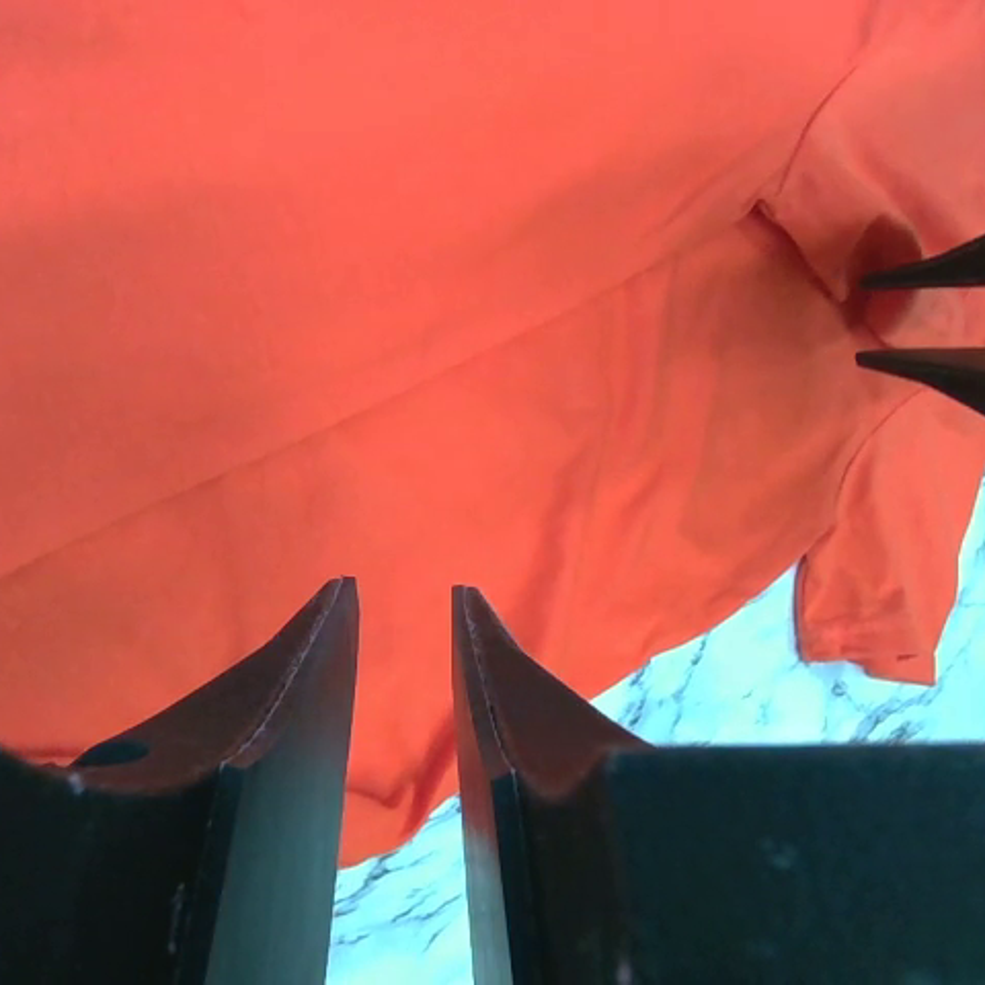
I need the approach-axis distance from the fingertips to the orange fabric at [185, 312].
[A] 0.050 m
[B] 0.098 m
[B]
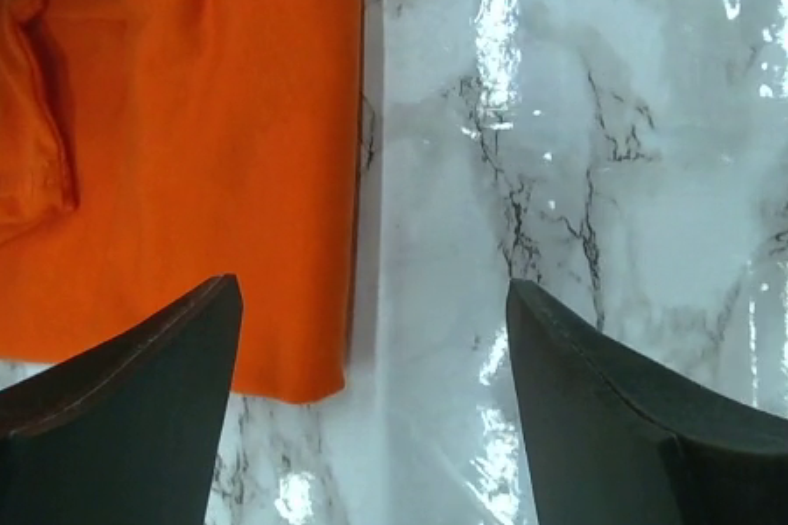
I need the approach-axis distance from the fingertips to the orange fabric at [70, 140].
[A] 0.153 m
[B] 0.096 m
[C] 0.038 m
[D] 0.061 m
[B]
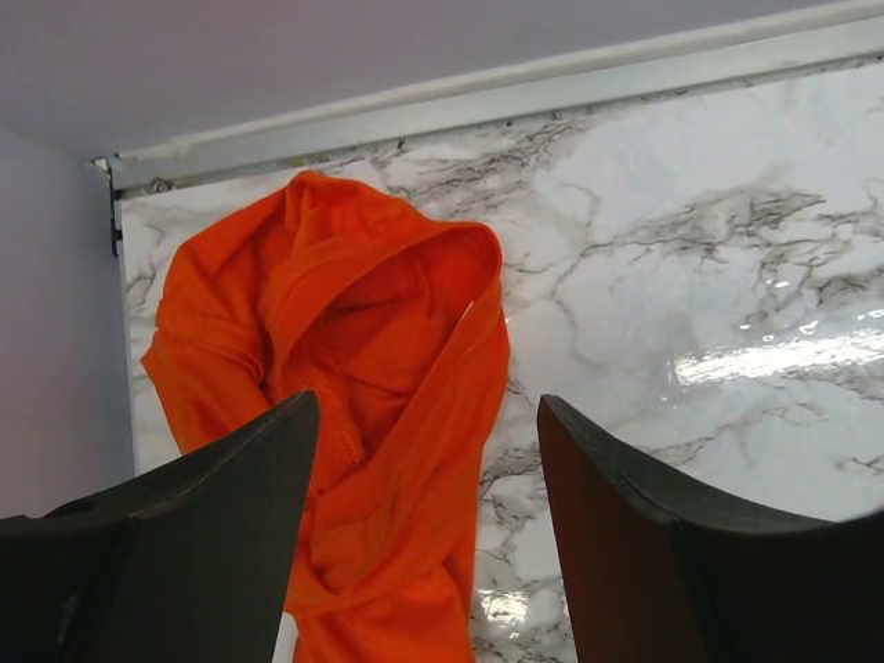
I need the approach-axis distance from the fingertips to the orange fabric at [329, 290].
[A] 0.100 m
[B] 0.062 m
[A]
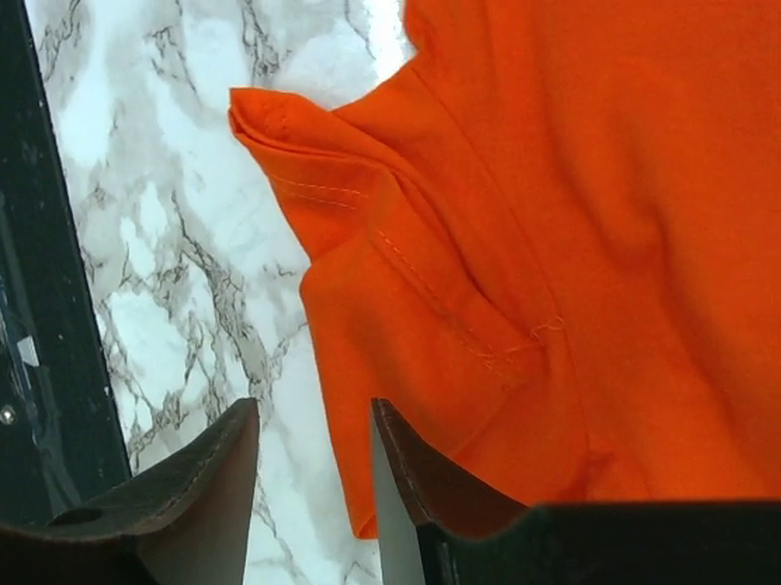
I need the approach-axis distance from the fingertips to the orange fabric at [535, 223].
[A] 0.033 m
[B] 0.011 m
[C] 0.057 m
[D] 0.019 m
[C]
